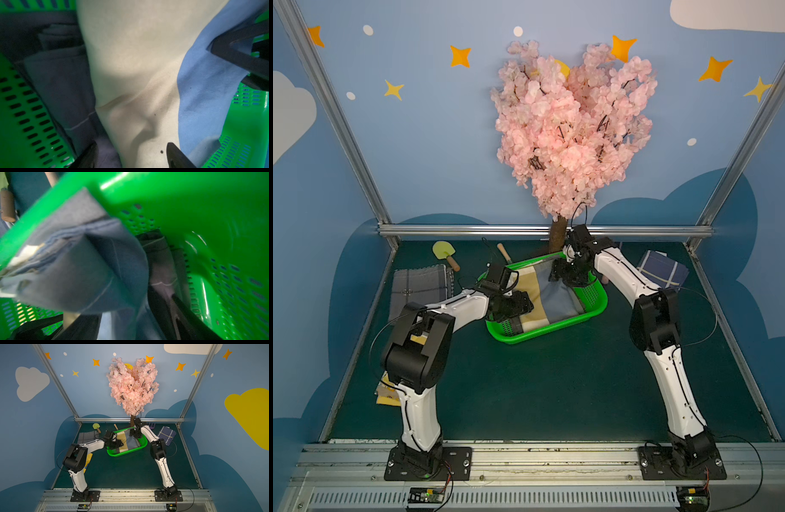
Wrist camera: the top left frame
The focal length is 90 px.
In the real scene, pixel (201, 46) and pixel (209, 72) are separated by 3.3 cm, point to point.
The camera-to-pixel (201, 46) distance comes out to 8.6 cm.
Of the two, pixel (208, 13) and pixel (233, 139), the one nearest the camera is pixel (208, 13).
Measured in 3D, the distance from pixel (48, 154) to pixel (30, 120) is 3.2 cm.
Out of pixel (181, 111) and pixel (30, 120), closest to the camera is pixel (30, 120).
